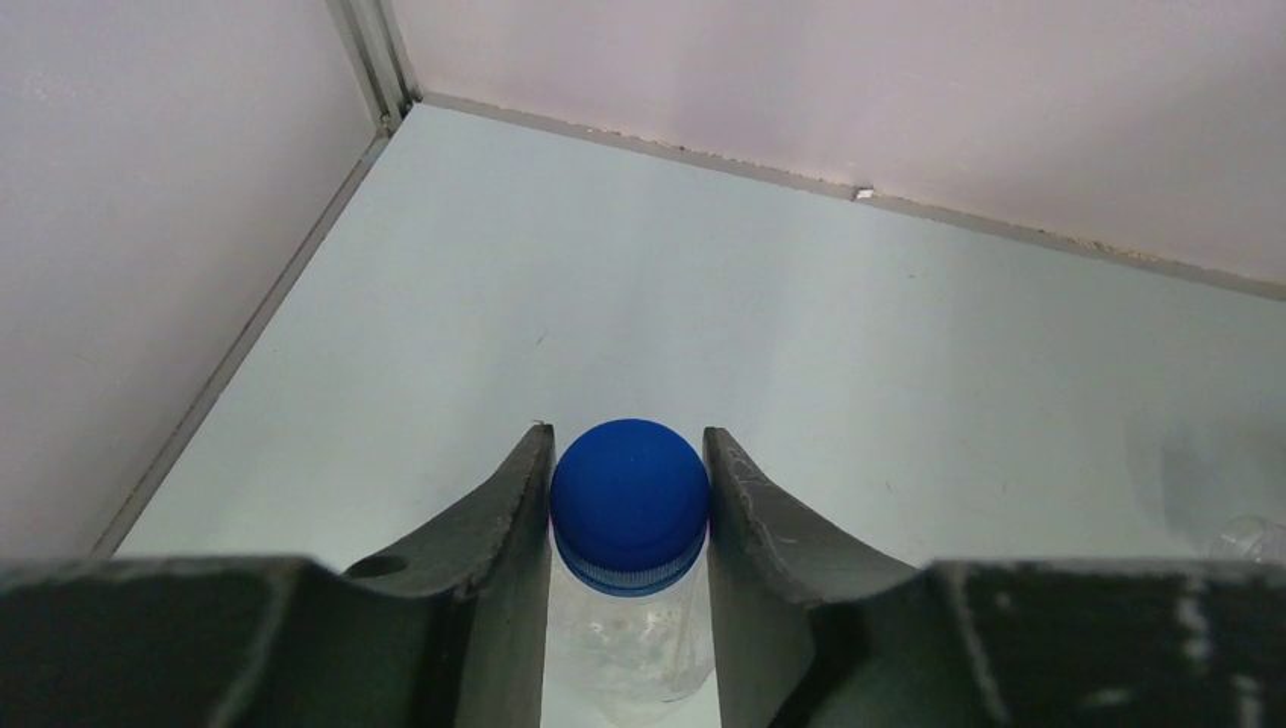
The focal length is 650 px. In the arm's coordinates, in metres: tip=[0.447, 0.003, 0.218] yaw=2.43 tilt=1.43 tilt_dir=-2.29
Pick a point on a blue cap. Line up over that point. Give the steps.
Blue cap: at (631, 484)
Going straight down, the gripper lands at: (624, 614)
Gap right in the picture ≈ -0.001 m
Gap up in the picture ≈ -0.020 m (as if seen from straight overhead; perspective puts the point's pixel above the landing spot)
Picture right, in the arm's axes = (cos(yaw), sin(yaw)) = (cos(2.43), sin(2.43)) = (-0.757, 0.653)
Picture up, in the arm's axes = (-sin(yaw), cos(yaw)) = (-0.653, -0.757)
Move = gap right × picture right + gap up × picture up = -0.001 × (-0.757, 0.653) + (-0.020) × (-0.653, -0.757) = (0.014, 0.014) m
New position = tip + move = (0.447, 0.003) + (0.014, 0.014) = (0.461, 0.017) m
Length of the move = √(0.014² + 0.014²) = 0.01980 m
Lined up before moving (within 0.02 m)? 0.01980 < 0.02, so yes
